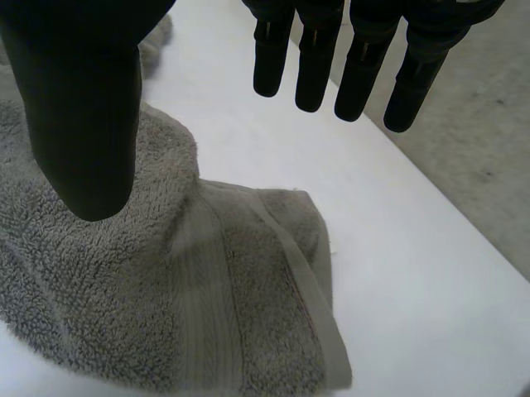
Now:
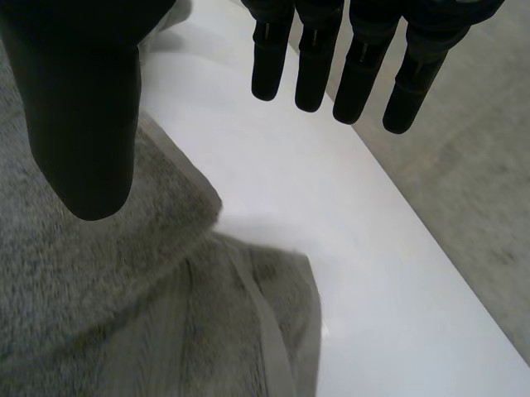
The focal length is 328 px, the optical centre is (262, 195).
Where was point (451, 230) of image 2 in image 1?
[435, 160]
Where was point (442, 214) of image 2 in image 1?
[425, 147]
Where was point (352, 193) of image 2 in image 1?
[340, 138]
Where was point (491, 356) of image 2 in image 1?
[479, 261]
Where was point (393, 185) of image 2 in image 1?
[378, 128]
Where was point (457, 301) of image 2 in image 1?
[446, 220]
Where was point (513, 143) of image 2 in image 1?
[480, 70]
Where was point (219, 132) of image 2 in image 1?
[212, 98]
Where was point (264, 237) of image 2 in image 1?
[269, 181]
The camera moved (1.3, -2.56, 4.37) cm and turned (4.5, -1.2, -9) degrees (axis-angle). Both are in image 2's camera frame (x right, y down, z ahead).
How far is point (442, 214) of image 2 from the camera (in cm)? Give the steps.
Same point in image 1: (425, 147)
Lens distortion: small
With the camera's turn undone = (425, 147) rotated by (-4.5, 1.2, 9) degrees = (436, 199)
Parallax in y = 199 − 214 = -15 px
Pixels from centre = 199 − 195 = 4 px
Depth = (focal length × move down − pixels from centre × move ahead) / parallax = (328 × (-2.56) − 4 × 4.37) / (-15) = (-839.68 − 17.48) / (-15) = -857.16 / (-15) = 57.1 cm
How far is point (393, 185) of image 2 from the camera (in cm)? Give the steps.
Same point in image 1: (378, 128)
Lens distortion: small
With the camera's turn undone = (378, 128) rotated by (-4.5, 1.2, 9) degrees = (392, 173)
Parallax in y = 173 − 185 = -12 px
Pixels from centre = 173 − 195 = -22 px
Depth = (focal length × move down − pixels from centre × move ahead) / parallax = (328 × (-2.56) − (-22) × 4.37) / (-12) = (-839.68 − (-96.14)) / (-12) = -743.54 / (-12) = 62.0 cm
